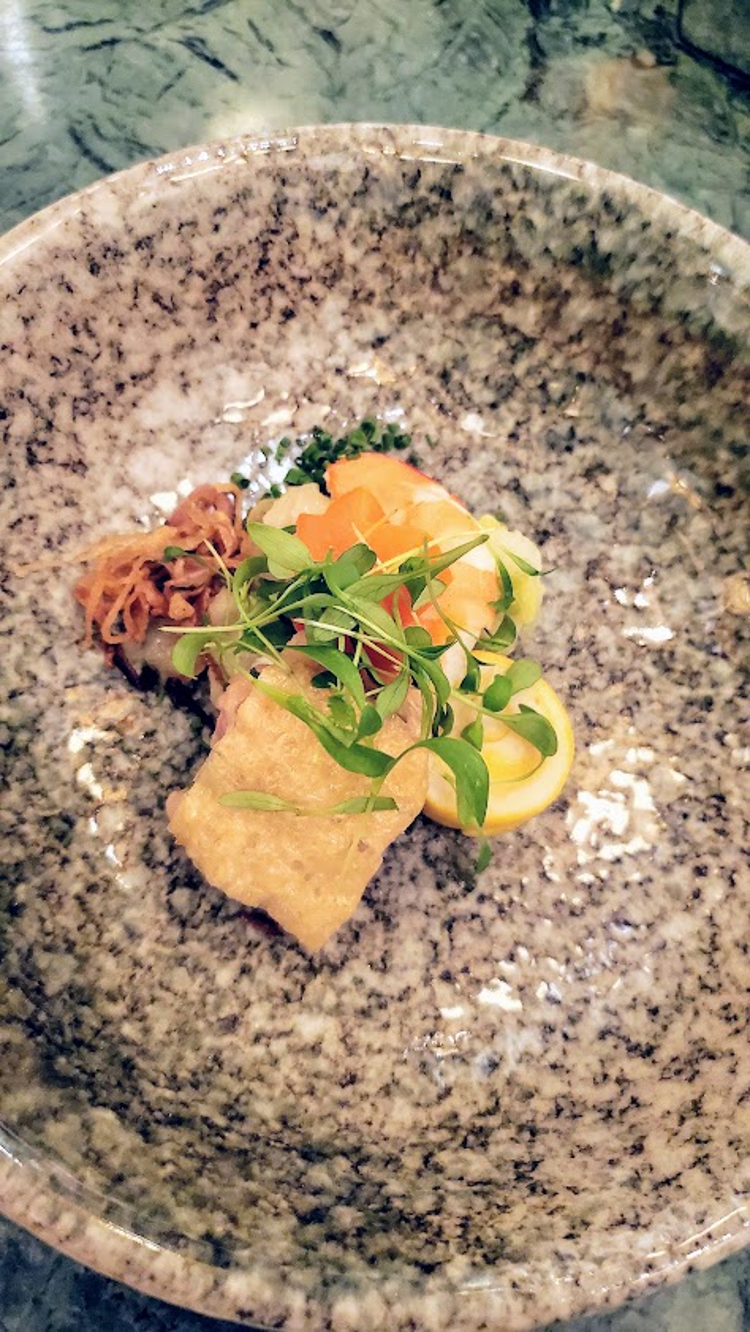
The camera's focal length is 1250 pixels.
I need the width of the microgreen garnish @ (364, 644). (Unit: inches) 3
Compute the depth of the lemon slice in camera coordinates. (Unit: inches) 10
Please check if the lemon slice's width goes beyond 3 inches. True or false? False.
